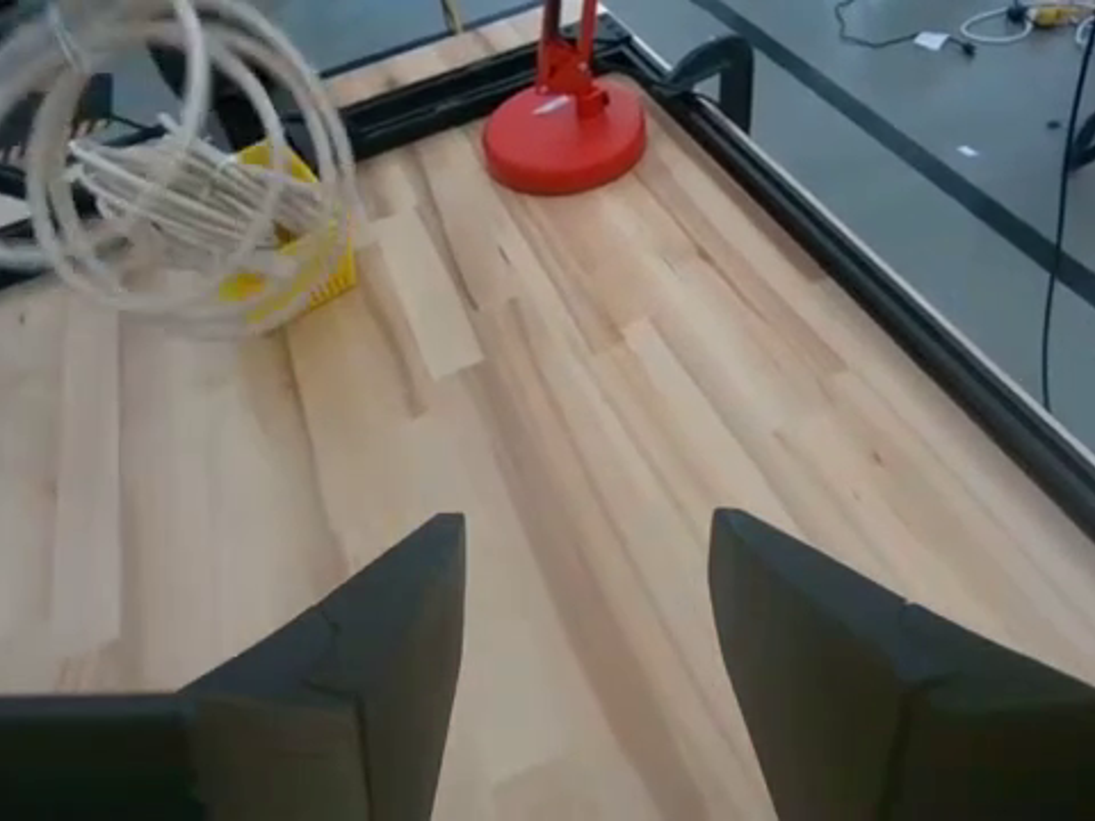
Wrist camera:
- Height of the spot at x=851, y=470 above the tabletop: 0.0 centimetres.
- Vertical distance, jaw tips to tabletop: 29.5 centimetres.
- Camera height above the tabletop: 39.3 centimetres.
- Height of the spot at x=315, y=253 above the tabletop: 5.7 centimetres.
